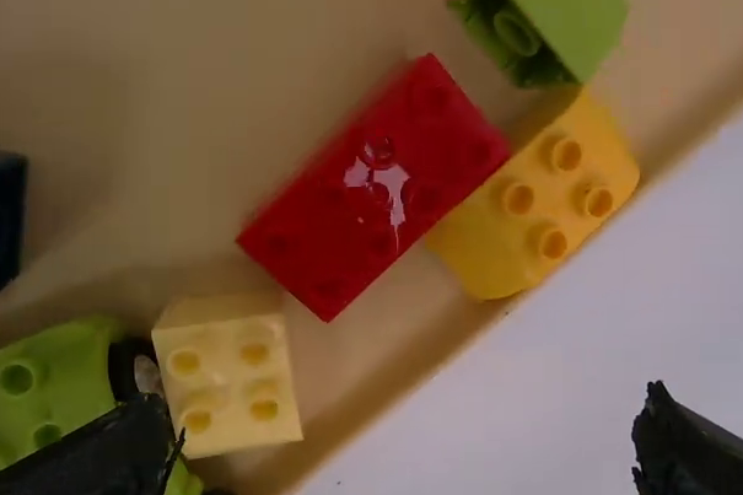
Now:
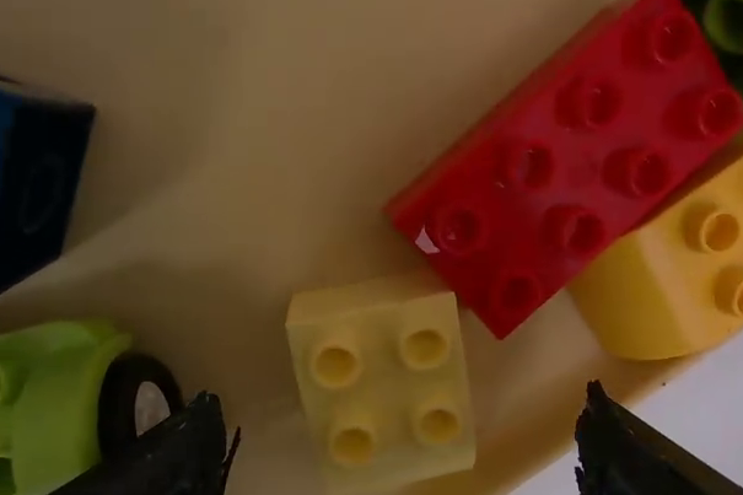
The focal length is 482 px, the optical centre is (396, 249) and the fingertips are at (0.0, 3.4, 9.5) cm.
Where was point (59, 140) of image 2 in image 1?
out of view
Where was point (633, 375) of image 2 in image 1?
[485, 310]
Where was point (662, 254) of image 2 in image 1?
[488, 214]
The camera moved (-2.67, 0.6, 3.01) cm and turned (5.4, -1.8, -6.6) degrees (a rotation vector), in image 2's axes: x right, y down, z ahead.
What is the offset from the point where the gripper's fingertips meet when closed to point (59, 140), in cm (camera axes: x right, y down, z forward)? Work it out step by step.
In image 1: out of view, so can't triangulate
Estimated depth ≈ 8.3 cm
Right of the camera = (x − centre x) × depth / focal length = (59 − 396) × 8.3 / 482 = -5.8 cm
Down from the camera = (y − centre y) × depth / focal length = (140 − 249) × 8.3 / 482 = -1.9 cm
From the fingertips = (right, down, depth) − fingertips = (-5.8, -1.9, 8.3) − (0.0, 3.4, 9.5) = (-5.8, -5.3, -1.2) cm
Would the fingertips close on that exact spot? no
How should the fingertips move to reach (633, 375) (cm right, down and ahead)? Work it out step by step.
In image 1: (485, 310)
Lens distortion: small
With the camera's turn undone = (485, 310) rotated by (-5.4, 1.8, 6.6) degrees = (492, 368)
Shift in x = 492 − 633 = -141 px
Pixels from centre = 492 − 396 = 96 px
Depth = (focal length × move right − pixels from centre × move ahead) / shift = (482 × (-2.67) − 96 × 3.01) / (-141) = (-1286.94 − 288.96) / (-141) = -1575.9 / (-141) = 11.2 cm
Right of the camera = (x − centre x) × depth / focal length = (633 − 396) × 11.2 / 482 = 5.5 cm
Down from the camera = (y − centre y) × depth / focal length = (375 − 249) × 11.2 / 482 = 2.9 cm
From the fingertips = (right, down, depth) − fingertips = (5.5, 2.9, 11.2) − (0.0, 3.4, 9.5) = (5.5, -0.5, 1.7) cm
Would the fingertips close on that exact spot? no
